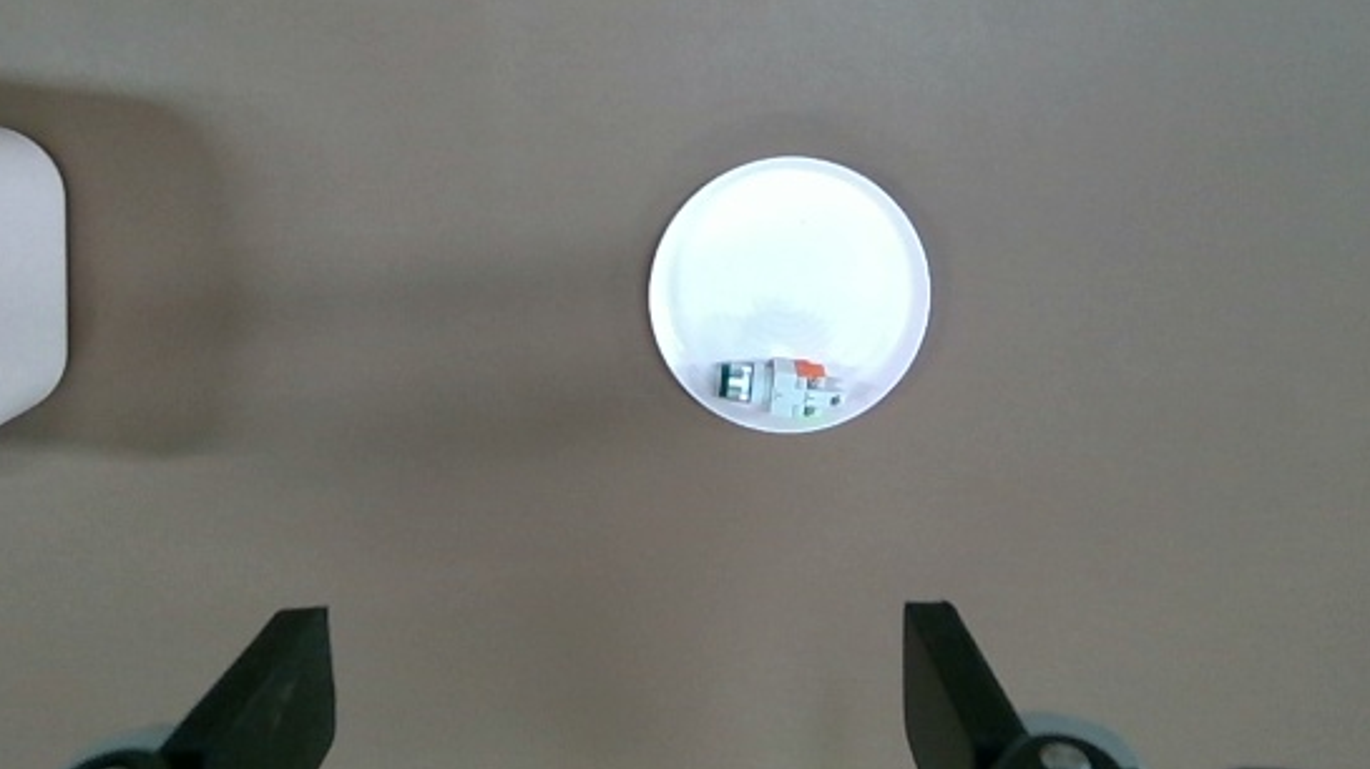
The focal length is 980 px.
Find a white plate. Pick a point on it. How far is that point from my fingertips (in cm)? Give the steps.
Where the fingertips would meet: pixel (617, 624), depth ≈ 16.4 cm
White plate: pixel (790, 260), depth ≈ 65.4 cm
Forward = object depth − fingertip depth = 65.4 − 16.4 = 49.0 cm
Right of the fingertips ≈ 8.4 cm
Down from the fingertips ≈ -6.7 cm
Straight-line distance = √(forward² + right² + down²) = √(49.0² + 8.4² + (-6.7)²) = 50.2 cm
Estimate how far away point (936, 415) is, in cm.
66.9
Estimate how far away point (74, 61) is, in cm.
65.0
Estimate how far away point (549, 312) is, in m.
0.667
